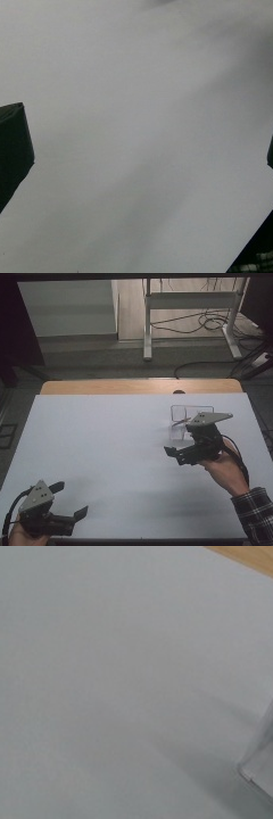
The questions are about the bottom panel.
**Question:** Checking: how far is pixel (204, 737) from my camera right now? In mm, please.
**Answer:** 262 millimetres.

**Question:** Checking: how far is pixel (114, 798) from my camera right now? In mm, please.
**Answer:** 232 millimetres.

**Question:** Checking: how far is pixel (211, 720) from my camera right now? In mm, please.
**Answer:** 272 millimetres.

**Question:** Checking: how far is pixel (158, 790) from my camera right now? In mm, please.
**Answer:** 235 millimetres.

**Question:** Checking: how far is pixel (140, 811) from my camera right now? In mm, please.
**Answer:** 226 millimetres.

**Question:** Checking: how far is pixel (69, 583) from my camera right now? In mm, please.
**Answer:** 384 millimetres.

